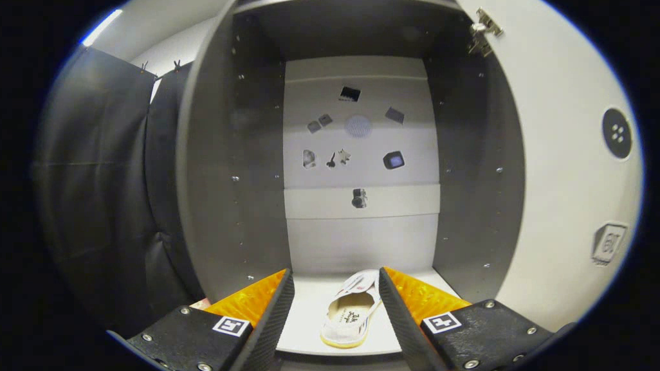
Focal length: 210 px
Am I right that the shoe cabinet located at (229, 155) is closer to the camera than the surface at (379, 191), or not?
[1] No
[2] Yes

[2] Yes

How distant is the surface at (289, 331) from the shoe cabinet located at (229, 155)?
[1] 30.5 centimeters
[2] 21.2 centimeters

[1] 30.5 centimeters

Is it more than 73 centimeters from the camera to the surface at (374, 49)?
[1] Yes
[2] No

[2] No

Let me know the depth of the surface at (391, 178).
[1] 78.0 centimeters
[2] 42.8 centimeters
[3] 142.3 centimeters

[2] 42.8 centimeters

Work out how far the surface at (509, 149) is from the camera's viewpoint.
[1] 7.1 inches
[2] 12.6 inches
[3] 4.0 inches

[1] 7.1 inches

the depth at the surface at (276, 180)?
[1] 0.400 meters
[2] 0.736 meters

[1] 0.400 meters

